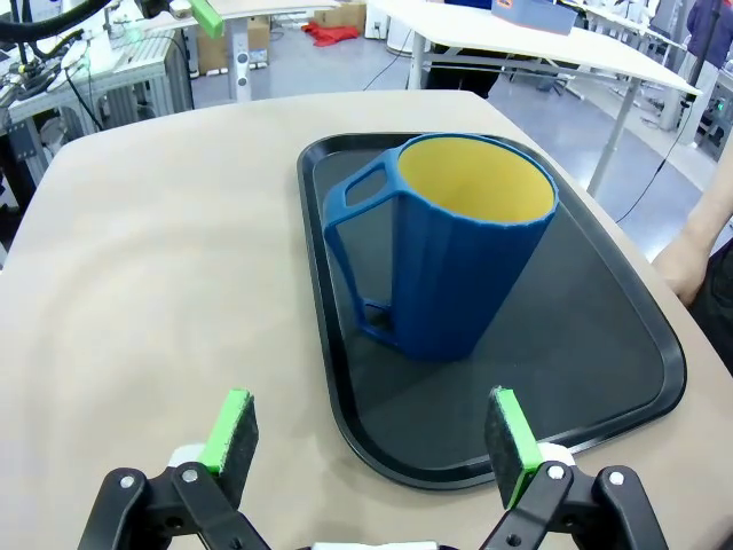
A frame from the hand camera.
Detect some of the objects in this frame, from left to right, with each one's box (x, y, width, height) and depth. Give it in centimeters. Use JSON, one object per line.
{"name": "white table", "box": [8, 31, 186, 153], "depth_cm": 107.1}
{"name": "cardboard box", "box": [197, 16, 73, 58], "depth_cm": 268.5}
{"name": "black tray", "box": [298, 134, 388, 355], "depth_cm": 25.7}
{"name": "red cloth", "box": [302, 22, 56, 25], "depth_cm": 351.4}
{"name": "blue pitcher", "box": [323, 134, 235, 227], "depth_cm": 22.2}
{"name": "white table", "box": [370, 0, 327, 196], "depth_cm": 93.1}

